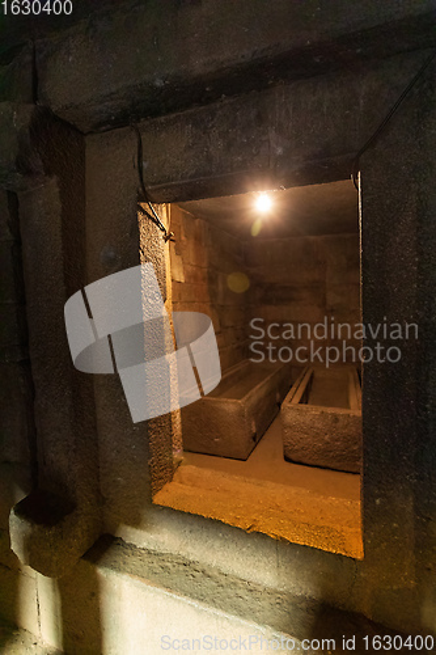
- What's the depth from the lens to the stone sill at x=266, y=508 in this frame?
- 1.44 m.
